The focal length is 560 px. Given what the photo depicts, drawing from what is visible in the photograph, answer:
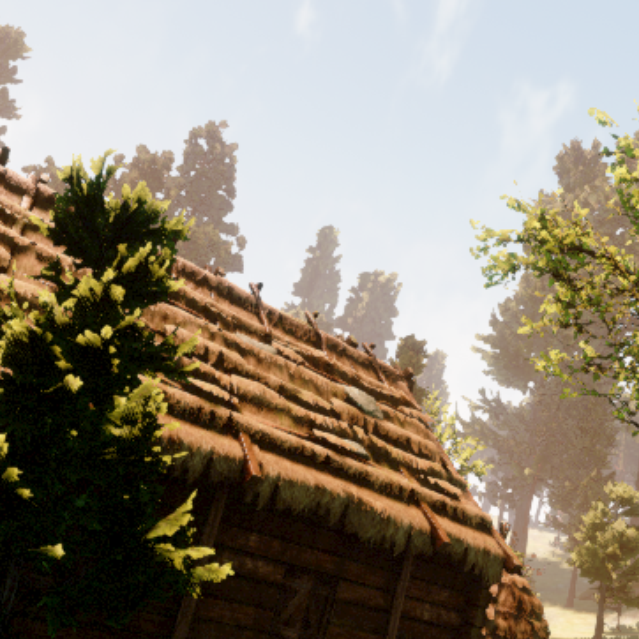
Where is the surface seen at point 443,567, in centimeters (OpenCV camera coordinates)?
(237, 478, 1051)

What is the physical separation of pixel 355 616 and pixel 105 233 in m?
7.42

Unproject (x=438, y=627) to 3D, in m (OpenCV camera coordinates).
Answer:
(2.26, 5.85, 10.18)

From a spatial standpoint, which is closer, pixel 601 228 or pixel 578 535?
pixel 578 535

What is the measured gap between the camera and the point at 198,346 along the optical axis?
390 inches

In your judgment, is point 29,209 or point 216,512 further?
point 29,209

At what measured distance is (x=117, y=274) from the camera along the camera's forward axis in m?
5.09

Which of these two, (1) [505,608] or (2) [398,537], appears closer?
(2) [398,537]

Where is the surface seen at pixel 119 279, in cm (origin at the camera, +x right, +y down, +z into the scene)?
(-181, -34, 503)

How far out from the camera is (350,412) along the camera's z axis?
457 inches

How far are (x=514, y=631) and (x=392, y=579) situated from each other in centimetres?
437

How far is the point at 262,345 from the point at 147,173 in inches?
2594

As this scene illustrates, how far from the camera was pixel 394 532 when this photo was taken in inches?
371

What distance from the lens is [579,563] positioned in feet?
127

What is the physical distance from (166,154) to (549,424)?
57.8 metres

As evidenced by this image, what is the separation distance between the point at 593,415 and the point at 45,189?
68.4 metres

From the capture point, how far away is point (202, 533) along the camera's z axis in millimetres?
7809

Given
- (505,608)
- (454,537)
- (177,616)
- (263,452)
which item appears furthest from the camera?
(505,608)

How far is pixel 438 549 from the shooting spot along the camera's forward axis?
9622 millimetres

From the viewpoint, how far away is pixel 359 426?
1178 centimetres

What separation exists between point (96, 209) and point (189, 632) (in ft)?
19.5

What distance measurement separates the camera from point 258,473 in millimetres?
7777

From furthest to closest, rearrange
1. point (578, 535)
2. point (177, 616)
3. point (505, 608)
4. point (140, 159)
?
point (140, 159), point (578, 535), point (505, 608), point (177, 616)
